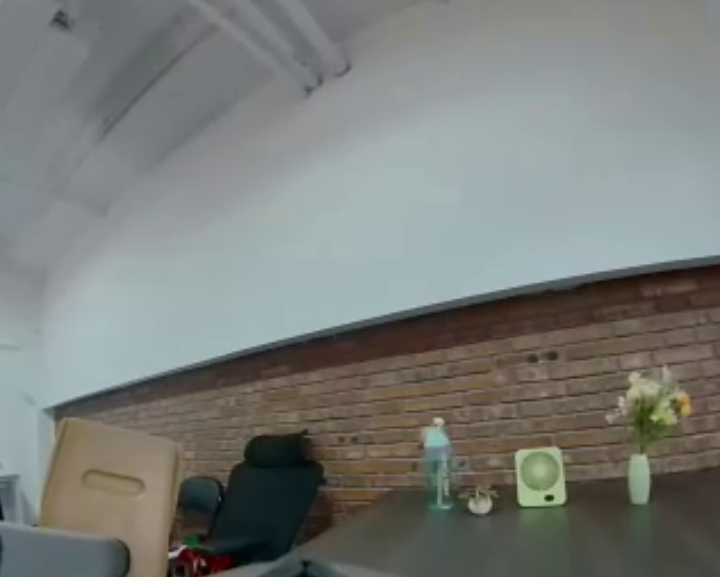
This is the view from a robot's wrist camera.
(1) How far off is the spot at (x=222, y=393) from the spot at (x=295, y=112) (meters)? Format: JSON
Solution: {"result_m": 1.57}
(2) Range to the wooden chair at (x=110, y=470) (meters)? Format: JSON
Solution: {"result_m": 0.14}
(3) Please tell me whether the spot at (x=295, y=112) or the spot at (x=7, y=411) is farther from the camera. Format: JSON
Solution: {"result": "spot at (x=7, y=411)"}
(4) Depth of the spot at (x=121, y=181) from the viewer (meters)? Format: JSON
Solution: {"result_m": 2.53}
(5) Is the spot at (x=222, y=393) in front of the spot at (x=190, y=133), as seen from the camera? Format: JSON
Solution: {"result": true}
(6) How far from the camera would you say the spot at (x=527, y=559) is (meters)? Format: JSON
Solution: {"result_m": 0.47}
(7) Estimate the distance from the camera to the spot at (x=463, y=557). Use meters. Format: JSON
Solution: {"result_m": 0.52}
